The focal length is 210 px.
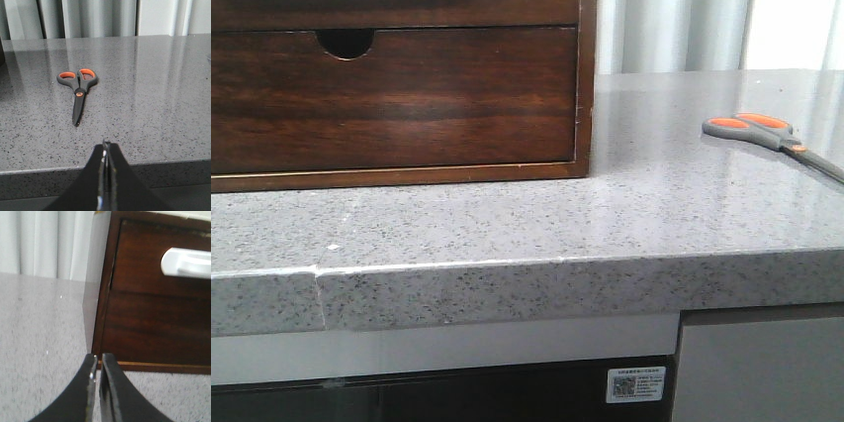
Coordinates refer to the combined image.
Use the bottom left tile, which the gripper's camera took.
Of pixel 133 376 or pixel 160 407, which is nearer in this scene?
pixel 160 407

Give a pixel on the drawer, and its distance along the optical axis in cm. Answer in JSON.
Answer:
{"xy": [166, 263], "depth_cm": 25.4}

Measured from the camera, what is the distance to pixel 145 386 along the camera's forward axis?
11.63 inches

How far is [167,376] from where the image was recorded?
323mm

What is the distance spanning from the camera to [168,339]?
31.0cm

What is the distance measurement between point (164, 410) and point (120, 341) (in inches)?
3.88

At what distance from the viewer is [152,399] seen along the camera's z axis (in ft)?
0.901

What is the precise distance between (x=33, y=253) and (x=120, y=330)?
569mm

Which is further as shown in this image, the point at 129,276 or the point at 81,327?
the point at 81,327

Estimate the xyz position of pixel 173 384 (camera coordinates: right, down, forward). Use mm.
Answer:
(94, 93, 308)

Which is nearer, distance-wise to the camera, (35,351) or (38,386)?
(38,386)

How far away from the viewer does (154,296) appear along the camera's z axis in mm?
278

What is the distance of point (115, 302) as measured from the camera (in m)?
0.276

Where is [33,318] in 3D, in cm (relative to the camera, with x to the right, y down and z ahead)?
(-14.9, 0.5, 44.7)

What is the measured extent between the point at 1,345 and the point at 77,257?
0.501 meters

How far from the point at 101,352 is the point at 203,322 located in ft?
0.482

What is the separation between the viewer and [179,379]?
1.049 feet

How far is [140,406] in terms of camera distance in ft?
0.214
